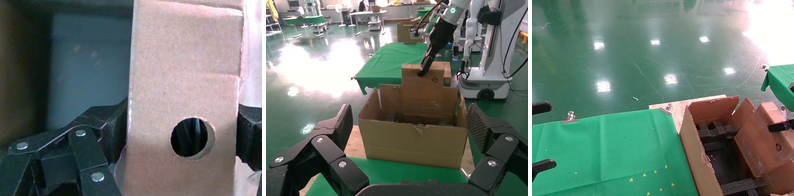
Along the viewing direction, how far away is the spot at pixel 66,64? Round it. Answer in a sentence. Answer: The z-distance from the camera to the spot at pixel 66,64 is 53 centimetres.
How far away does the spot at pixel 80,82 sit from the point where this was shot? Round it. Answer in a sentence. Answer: The estimated depth of the spot at pixel 80,82 from the camera is 53 centimetres.
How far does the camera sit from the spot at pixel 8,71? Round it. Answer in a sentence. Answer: The z-distance from the camera to the spot at pixel 8,71 is 45 centimetres.
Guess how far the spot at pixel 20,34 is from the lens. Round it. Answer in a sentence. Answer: From the look of it, the spot at pixel 20,34 is 47 centimetres from the camera.
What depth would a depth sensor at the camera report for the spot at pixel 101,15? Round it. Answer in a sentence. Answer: The z-distance from the camera to the spot at pixel 101,15 is 47 centimetres.
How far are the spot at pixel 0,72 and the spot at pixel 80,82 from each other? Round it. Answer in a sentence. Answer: The actual distance between the spot at pixel 0,72 and the spot at pixel 80,82 is close to 14 centimetres.
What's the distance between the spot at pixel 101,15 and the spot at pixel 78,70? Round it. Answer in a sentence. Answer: Between the spot at pixel 101,15 and the spot at pixel 78,70, the distance is 11 centimetres.
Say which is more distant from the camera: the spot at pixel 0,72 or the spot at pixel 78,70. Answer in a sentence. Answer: From the camera's viewpoint, the farther of the spot at pixel 0,72 and the spot at pixel 78,70 is the spot at pixel 78,70.
